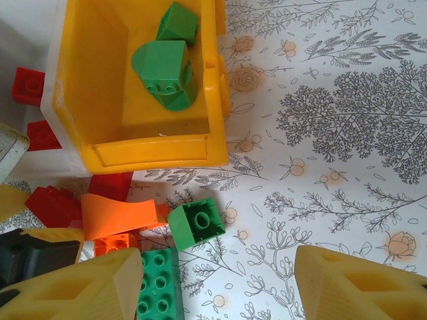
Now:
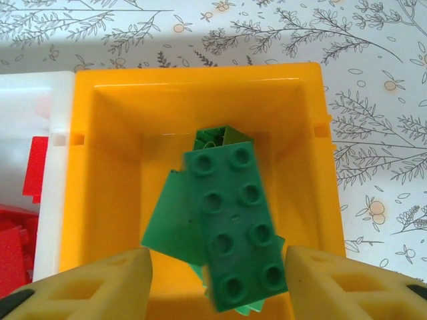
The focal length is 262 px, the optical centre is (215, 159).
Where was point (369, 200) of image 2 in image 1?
[284, 42]
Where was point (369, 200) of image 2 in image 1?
[283, 42]
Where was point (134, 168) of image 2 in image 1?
[118, 37]
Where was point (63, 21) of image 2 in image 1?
out of view
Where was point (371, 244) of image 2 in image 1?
[285, 70]
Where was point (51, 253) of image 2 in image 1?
[57, 37]
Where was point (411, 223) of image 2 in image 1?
[316, 52]
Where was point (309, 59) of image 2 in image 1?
out of view
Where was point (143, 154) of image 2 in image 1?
[126, 35]
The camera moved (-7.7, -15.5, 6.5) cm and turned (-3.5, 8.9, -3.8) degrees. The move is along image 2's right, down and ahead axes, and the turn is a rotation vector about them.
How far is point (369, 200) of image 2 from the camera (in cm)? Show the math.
In image 1: (284, 42)
Lens distortion: small
Without the rotation = (284, 42) rotated by (3.5, -8.9, 3.8) degrees = (251, 30)
Disparity in y = 30 - 200 = -170 px
Pixels from centre = 30 - 159 = -129 px
Depth = (focal length · move down - pixels from centre · move ahead) / disparity = (262 · (-15.5) - (-129) · 6.5) / (-170) = (-4061 - (-838.5)) / (-170) = -3222.5 / (-170) = 19.0 cm
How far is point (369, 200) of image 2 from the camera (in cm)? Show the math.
In image 1: (283, 42)
Lens distortion: small
Without the rotation = (283, 42) rotated by (3.5, -8.9, 3.8) degrees = (250, 30)
Disparity in y = 30 - 200 = -170 px
Pixels from centre = 30 - 159 = -129 px
Depth = (focal length · move down - pixels from centre · move ahead) / disparity = (262 · (-15.5) - (-129) · 6.5) / (-170) = (-4061 - (-838.5)) / (-170) = -3222.5 / (-170) = 19.0 cm
